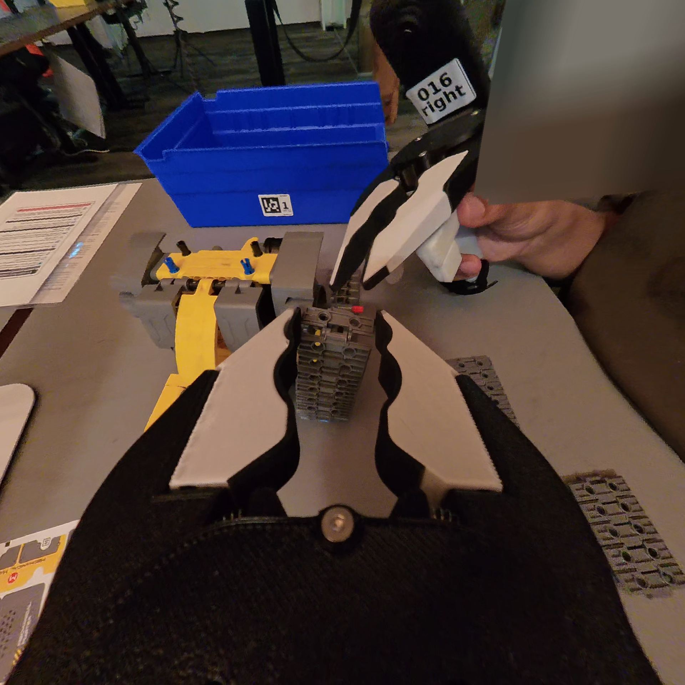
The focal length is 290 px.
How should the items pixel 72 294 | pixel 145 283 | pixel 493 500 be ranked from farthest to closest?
pixel 72 294, pixel 145 283, pixel 493 500

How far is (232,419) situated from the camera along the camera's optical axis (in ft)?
0.254

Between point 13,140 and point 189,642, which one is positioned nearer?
point 189,642

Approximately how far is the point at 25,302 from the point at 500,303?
21.17 inches

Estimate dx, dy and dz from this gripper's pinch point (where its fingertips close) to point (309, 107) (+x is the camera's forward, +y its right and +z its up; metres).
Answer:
(0.290, -0.051, 0.347)

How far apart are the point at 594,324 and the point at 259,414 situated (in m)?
0.316

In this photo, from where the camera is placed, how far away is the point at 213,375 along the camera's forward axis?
0.092m

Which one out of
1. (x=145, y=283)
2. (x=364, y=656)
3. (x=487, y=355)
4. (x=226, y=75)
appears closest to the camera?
(x=364, y=656)

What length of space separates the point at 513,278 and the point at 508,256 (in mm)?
80

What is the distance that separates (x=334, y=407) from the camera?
18.1 centimetres

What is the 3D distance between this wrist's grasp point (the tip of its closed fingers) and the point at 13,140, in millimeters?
2204

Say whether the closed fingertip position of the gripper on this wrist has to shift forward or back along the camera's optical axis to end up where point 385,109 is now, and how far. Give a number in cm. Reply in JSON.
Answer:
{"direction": "forward", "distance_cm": 222.0}

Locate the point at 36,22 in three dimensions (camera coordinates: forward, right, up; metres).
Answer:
(1.990, -2.118, 2.214)

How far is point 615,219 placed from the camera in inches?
11.21

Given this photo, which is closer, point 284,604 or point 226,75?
point 284,604

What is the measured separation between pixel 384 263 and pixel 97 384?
0.954 ft

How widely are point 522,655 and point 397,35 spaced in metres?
0.265

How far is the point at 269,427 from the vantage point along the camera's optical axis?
75 mm

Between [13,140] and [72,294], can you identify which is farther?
[13,140]

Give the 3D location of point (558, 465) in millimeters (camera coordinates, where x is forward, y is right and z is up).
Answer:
(211, 158, -90)

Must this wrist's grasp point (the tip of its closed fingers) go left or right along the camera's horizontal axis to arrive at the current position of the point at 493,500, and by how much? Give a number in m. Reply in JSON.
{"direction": "right", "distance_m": 0.031}

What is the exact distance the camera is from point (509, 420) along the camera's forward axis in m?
0.077

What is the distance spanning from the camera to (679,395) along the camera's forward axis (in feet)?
0.689

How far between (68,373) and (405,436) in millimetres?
348

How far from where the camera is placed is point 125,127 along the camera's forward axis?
266.1cm

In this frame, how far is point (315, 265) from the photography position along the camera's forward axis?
0.528ft

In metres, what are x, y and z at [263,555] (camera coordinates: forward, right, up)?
(0.048, -0.013, -0.036)
